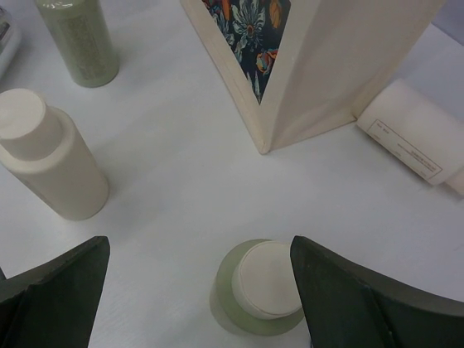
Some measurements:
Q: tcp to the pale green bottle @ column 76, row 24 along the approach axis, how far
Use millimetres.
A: 304 mm
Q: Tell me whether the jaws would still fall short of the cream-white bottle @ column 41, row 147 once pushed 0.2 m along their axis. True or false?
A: false
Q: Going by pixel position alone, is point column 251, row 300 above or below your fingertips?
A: below
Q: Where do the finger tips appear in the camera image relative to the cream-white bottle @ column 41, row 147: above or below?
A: below
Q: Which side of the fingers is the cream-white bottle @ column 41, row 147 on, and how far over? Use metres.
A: left 0.126 m
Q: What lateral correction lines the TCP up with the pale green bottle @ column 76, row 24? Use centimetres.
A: left 13.8 cm
